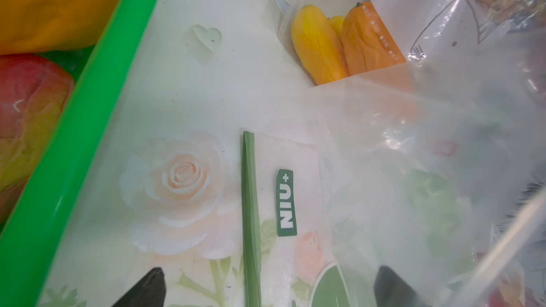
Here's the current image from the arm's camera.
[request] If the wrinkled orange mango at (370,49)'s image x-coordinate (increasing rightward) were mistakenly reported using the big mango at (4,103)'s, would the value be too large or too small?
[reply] too small
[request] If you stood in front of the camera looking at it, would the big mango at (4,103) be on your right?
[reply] yes
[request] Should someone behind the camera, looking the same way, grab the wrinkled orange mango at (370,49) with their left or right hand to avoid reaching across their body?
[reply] right
